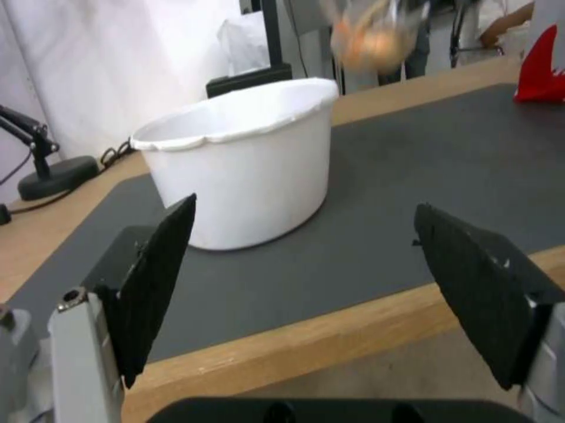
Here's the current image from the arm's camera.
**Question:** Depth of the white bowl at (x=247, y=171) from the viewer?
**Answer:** 23.6 centimetres

